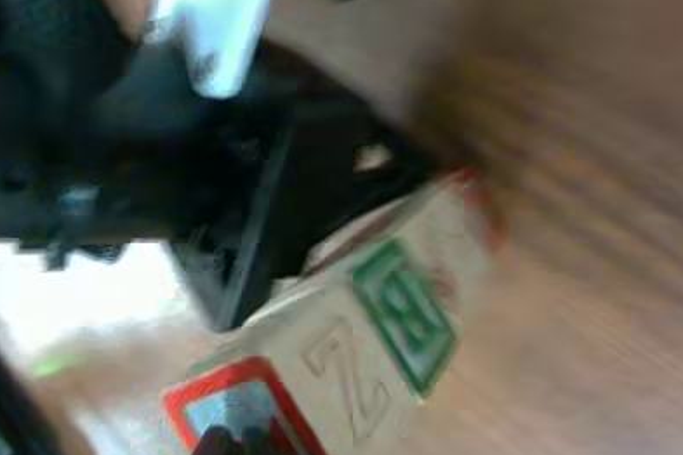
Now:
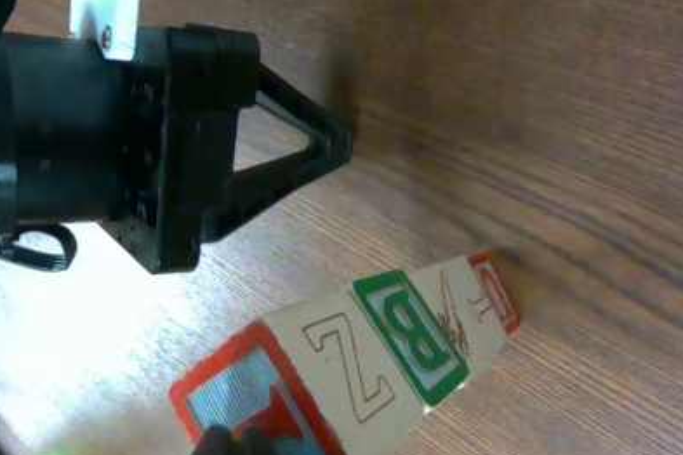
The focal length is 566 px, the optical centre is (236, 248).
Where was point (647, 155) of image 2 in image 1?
[649, 73]
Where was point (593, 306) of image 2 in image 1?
[576, 229]
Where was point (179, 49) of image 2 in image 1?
moved
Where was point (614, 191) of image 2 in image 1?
[611, 111]
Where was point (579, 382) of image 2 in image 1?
[553, 305]
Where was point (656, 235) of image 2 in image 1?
[647, 157]
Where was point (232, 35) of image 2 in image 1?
moved
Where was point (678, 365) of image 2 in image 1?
[653, 291]
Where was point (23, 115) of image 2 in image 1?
moved
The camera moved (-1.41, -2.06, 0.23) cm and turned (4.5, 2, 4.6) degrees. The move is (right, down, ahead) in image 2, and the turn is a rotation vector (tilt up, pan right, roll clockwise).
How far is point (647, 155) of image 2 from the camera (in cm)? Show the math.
In image 1: (649, 73)
Lens distortion: small
Corrected for the turn = (649, 73) rotated by (-4.5, -2, -4.6) degrees = (598, 94)
Disparity in y = 94 - 155 = -61 px
Pixels from centre = 94 - 248 = -154 px
Depth = (focal length × move down - pixels from centre × move ahead) / disparity = (566 × (-2.06) - (-154) × 0.23) / (-61) = (-1165.96 - (-35.42)) / (-61) = -1130.54 / (-61) = 18.5 cm
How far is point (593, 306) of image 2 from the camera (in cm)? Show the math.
In image 1: (576, 229)
Lens distortion: small
Corrected for the turn = (576, 229) rotated by (-4.5, -2, -4.6) degrees = (548, 248)
Disparity in y = 248 - 306 = -58 px
Pixels from centre = 248 - 248 = 0 px
Depth = (focal length × move down - pixels from centre × move ahead) / disparity = (566 × (-2.06) - 0 × 0.23) / (-58) = (-1165.96 - 0) / (-58) = -1165.96 / (-58) = 20.1 cm
